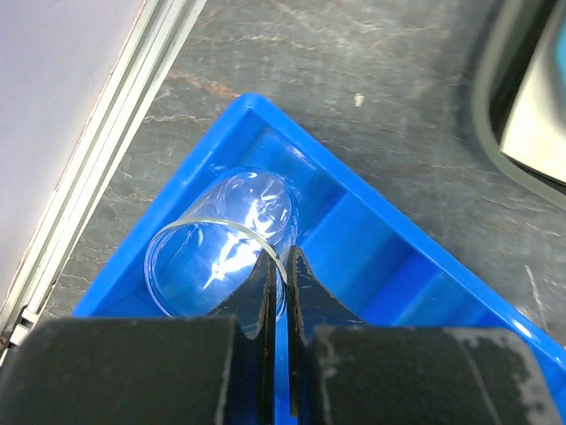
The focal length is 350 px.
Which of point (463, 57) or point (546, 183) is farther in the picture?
point (463, 57)

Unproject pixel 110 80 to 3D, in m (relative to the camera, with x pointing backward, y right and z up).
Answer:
(-0.320, -0.166, 0.124)

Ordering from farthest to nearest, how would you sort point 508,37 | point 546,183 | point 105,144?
1. point 105,144
2. point 508,37
3. point 546,183

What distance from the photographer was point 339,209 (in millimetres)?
291

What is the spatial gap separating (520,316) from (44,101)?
1.242 ft

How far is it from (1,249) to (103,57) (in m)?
0.202

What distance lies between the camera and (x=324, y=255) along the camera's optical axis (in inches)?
11.68

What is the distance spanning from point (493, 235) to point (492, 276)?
36 mm

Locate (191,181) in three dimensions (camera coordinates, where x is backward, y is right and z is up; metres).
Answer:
(-0.216, -0.060, 0.020)

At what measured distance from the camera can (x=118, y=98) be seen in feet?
1.039

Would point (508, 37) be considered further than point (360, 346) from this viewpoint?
Yes

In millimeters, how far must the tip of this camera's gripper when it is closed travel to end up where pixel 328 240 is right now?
150

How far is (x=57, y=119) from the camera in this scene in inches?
11.77

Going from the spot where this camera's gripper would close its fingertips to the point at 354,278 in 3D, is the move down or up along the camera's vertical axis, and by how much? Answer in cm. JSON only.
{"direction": "down", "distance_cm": 3.7}

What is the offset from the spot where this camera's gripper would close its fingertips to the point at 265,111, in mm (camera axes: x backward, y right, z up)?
(-56, -11, 80)

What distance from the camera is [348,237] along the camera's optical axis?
29.4 cm

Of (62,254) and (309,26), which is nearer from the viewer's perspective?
(309,26)

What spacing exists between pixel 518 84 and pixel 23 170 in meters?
0.401

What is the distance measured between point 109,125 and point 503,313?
34.8cm

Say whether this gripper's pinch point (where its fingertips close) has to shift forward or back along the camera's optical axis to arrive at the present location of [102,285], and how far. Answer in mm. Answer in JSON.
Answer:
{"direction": "forward", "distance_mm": 74}

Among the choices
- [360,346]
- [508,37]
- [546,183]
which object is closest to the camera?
[360,346]

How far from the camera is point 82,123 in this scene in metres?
0.326

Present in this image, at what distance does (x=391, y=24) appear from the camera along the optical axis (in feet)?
0.910

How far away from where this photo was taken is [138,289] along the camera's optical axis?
300mm

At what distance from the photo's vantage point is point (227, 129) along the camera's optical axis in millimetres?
209

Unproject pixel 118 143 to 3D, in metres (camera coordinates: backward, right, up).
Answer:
(-0.313, -0.154, 0.064)

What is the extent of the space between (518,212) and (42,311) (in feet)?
1.429
